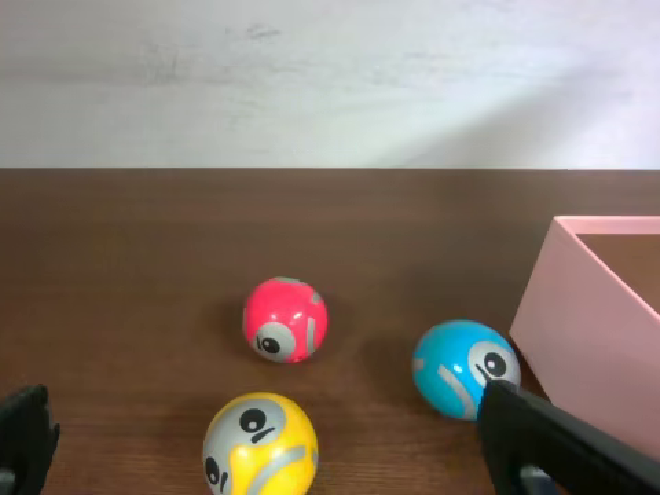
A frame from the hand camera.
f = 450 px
[request] to line up with the red ball @ x=286, y=311, should the gripper go left or right?
[reply] right
[request] Direction in the image for moving the yellow ball @ x=261, y=442 to the red ball @ x=286, y=311? Answer up or down.
[reply] up
[request] Does 0.09 m of forward motion undershoot the red ball @ x=286, y=311, in terms of where the gripper's fingertips end up?
[reply] yes
